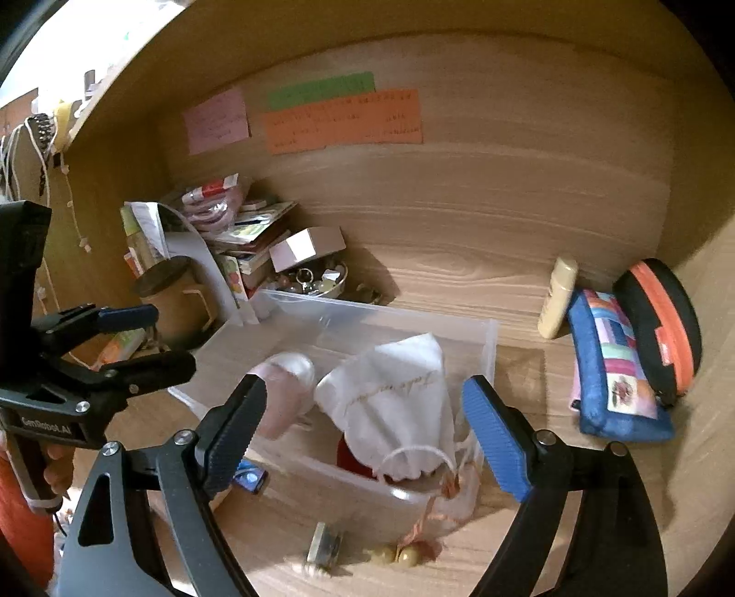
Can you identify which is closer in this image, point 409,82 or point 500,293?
point 409,82

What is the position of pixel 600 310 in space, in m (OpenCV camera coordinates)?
(0.253, 0.005, 0.223)

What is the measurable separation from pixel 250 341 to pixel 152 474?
0.313 m

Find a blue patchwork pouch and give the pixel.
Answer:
(611, 367)

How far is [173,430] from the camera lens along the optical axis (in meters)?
0.247

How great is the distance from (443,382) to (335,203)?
26.8 centimetres

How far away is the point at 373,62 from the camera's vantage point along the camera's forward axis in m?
0.226

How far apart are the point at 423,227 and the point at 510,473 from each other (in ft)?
1.002

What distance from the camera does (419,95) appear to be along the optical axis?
0.777 ft

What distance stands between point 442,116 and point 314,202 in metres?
0.203

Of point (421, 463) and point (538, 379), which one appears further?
point (538, 379)

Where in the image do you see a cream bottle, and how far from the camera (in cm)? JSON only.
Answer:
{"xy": [557, 299], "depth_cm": 26.1}

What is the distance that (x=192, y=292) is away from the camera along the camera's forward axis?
0.313 meters

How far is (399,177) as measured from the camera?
12.04 inches

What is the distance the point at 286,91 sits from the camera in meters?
0.275

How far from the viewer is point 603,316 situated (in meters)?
0.216

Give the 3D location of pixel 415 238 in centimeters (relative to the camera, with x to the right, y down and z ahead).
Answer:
(6.7, -8.4, 34.4)

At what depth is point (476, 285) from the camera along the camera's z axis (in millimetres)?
348
